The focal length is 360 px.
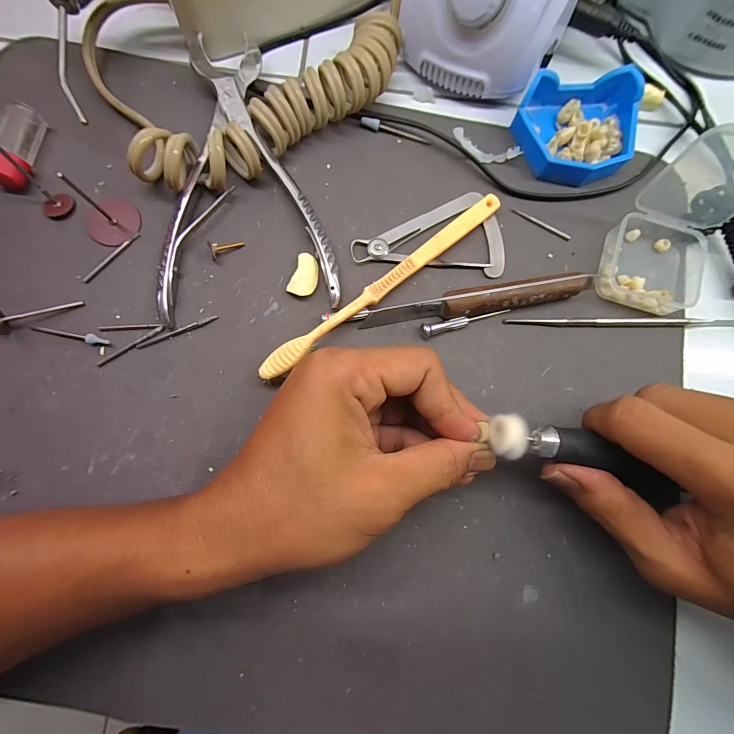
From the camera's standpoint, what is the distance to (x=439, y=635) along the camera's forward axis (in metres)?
0.199

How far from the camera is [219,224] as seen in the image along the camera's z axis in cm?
23.1

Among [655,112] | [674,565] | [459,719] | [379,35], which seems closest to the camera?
[674,565]

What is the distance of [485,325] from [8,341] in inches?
11.38

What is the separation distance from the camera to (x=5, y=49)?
24.5 centimetres

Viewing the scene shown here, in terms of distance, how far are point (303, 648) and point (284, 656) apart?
0.037 feet

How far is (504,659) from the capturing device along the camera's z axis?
198 mm

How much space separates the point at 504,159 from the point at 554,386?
15.8 cm

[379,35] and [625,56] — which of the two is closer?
[379,35]

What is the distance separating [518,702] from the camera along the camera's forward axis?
0.196 meters

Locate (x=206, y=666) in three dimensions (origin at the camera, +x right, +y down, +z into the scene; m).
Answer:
(-0.087, 0.163, 0.194)

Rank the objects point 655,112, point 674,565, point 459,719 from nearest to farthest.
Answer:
point 674,565, point 459,719, point 655,112

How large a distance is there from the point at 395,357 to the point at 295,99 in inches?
6.84

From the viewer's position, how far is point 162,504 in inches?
6.04

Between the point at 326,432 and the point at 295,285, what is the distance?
0.365 feet

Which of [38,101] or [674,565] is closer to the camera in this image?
[674,565]

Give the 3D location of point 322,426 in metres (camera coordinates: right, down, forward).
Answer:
(-0.018, 0.024, 0.142)

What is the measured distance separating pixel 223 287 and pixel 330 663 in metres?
0.226

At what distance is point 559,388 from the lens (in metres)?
0.224

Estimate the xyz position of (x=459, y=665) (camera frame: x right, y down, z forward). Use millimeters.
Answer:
(51, 166, 197)

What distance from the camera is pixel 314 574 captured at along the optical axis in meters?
0.201

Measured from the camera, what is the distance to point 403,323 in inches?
8.90

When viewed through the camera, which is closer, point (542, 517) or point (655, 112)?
point (542, 517)
